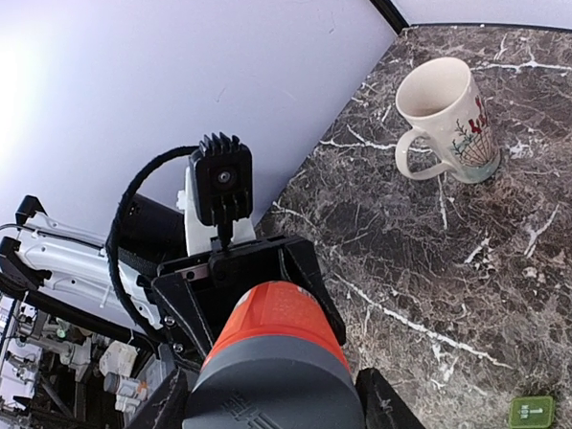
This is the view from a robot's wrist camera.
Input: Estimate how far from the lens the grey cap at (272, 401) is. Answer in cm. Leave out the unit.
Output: 7.5
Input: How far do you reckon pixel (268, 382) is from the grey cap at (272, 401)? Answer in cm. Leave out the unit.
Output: 0.6
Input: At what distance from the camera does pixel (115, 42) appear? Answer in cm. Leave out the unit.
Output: 48.8
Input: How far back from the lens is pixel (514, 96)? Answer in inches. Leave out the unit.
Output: 14.5
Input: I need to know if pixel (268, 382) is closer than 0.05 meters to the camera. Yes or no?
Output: No.
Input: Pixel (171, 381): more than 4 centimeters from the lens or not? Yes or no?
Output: Yes.
